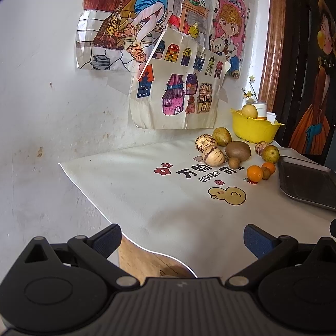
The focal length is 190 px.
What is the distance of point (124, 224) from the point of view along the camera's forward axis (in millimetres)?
211

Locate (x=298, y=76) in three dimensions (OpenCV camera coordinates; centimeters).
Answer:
(68.1, -50.5, 76.4)

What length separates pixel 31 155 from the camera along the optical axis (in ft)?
0.918

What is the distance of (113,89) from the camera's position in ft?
1.174

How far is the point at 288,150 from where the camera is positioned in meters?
0.650

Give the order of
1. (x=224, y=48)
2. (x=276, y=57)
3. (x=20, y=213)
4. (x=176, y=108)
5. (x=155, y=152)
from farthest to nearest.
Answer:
(x=276, y=57), (x=224, y=48), (x=176, y=108), (x=155, y=152), (x=20, y=213)

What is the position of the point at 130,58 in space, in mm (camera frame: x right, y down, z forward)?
(-81, -228, 350)

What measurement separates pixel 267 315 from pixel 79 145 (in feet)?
1.252

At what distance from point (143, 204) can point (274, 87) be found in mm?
736

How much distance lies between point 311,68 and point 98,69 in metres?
1.139

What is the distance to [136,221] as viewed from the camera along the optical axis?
0.719 feet

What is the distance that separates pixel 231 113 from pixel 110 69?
1.815ft

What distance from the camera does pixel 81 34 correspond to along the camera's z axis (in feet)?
0.828

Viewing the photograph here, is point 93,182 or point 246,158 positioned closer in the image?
point 93,182

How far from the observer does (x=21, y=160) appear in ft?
0.879

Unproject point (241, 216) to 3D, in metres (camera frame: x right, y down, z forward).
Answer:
(0.102, 0.067, 0.247)

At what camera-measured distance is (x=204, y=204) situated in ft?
0.870

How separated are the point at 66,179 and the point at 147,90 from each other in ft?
0.852

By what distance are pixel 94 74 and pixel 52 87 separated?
0.085m

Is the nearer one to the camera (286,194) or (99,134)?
(286,194)

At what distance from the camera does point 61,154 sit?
325mm

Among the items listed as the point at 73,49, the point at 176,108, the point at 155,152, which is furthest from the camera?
the point at 176,108

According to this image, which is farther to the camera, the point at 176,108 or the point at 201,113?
the point at 201,113
